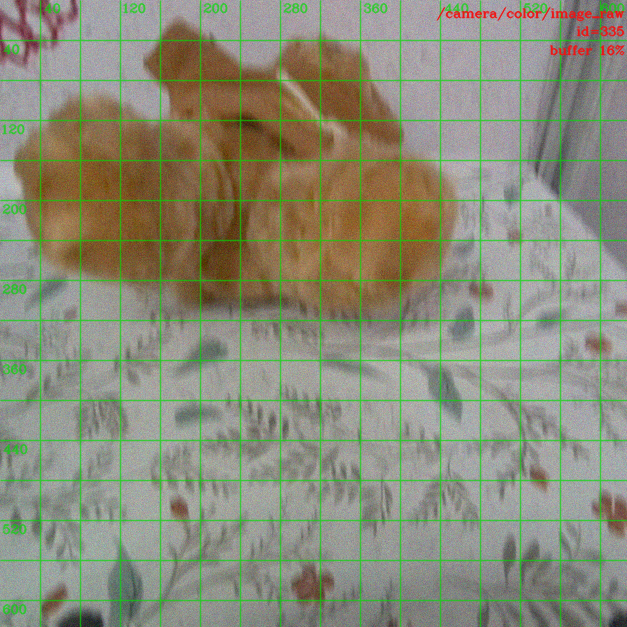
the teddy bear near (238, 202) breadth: 17.5 cm
